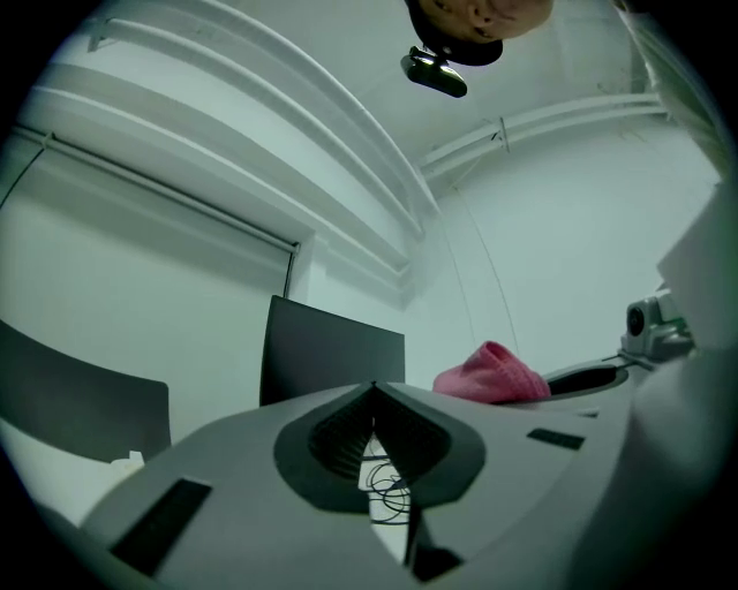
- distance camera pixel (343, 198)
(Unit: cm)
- ~100.4 cm
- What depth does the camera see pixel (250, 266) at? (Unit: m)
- ~0.762 m
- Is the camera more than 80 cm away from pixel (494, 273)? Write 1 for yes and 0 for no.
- 1
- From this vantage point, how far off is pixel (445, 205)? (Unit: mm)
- ~1584 mm
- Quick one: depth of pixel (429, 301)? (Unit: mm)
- ~1441 mm
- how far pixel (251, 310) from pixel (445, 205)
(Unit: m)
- ~1.859 m
